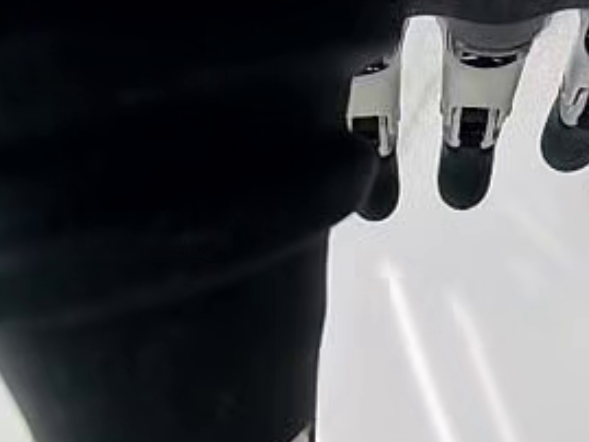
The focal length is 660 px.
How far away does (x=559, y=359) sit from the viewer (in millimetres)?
511

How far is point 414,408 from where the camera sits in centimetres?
56.1

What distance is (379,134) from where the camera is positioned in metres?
0.207

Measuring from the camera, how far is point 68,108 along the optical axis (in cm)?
4.7

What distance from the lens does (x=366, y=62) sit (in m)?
0.060

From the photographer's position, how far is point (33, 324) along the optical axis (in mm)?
51

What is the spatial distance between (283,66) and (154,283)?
19 mm

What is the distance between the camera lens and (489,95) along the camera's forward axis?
0.578 feet

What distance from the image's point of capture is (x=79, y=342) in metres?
0.052

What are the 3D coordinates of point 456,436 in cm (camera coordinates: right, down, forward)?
(13.8, 18.1, 53.5)

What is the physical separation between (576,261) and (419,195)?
0.153 meters

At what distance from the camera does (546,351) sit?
51.9cm

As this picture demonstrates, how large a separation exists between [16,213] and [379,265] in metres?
0.582

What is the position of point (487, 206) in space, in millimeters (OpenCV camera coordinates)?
(167, -11, 579)

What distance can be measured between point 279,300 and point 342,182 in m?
0.012

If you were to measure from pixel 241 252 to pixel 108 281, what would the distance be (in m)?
0.010

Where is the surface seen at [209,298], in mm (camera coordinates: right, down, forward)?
(-7, 6, 53)
